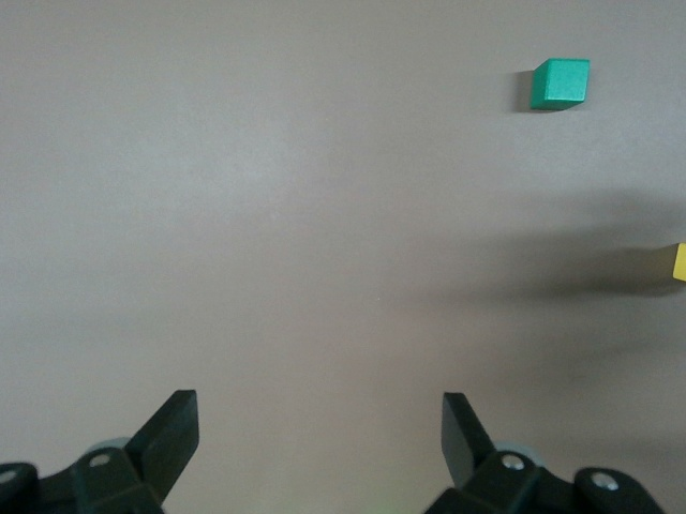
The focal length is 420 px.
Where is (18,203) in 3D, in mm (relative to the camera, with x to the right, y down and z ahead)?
(-488, -86, 614)

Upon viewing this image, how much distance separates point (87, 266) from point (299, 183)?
34.8 cm

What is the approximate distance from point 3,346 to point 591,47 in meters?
0.961

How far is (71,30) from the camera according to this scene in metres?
0.571

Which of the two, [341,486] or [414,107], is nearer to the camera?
[414,107]

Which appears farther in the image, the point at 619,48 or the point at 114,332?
the point at 114,332

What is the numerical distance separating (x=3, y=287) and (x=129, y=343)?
0.694ft

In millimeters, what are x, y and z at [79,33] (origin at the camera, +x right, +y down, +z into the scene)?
(-369, -316, 571)

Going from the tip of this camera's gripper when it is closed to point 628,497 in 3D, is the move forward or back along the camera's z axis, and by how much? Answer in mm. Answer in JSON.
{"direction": "back", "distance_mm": 73}

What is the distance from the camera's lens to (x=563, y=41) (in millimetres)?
537

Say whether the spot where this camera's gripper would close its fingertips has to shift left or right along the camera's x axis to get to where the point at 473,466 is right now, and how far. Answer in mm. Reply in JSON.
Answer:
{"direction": "right", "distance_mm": 46}

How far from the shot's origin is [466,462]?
0.120 meters

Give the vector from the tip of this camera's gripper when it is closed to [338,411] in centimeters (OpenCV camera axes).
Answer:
(-0.2, 16.8, 47.1)

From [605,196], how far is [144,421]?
30.12 inches

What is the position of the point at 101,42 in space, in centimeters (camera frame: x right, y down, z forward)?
(-34.0, -30.5, 57.1)

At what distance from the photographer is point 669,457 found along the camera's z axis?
0.614 metres

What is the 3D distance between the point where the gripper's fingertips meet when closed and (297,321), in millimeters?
458

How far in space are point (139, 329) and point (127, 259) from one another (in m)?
0.109

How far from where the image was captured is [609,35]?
1.748 feet

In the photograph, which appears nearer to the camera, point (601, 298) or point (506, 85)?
point (506, 85)

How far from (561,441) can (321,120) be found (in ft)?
1.937

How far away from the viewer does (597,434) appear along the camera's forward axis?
0.616 m

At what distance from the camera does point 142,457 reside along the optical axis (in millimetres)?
114

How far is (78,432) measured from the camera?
2.191 ft

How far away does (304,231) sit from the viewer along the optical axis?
1.954 ft
